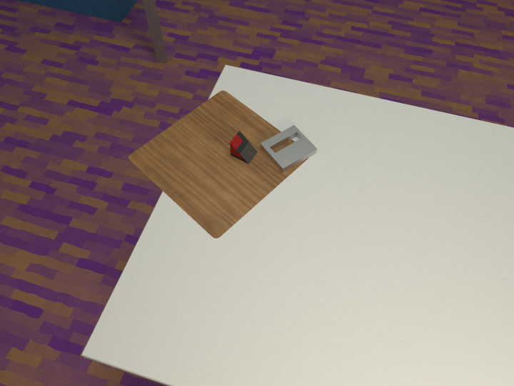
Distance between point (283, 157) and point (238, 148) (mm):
119
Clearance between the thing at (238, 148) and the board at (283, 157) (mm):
13
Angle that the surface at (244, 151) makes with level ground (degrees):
44
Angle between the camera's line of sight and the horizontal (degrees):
58
